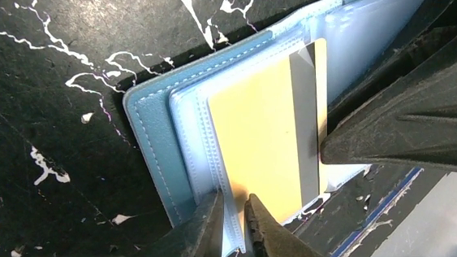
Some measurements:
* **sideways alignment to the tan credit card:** Right: 1.4 centimetres
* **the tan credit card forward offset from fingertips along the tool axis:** 1.8 centimetres
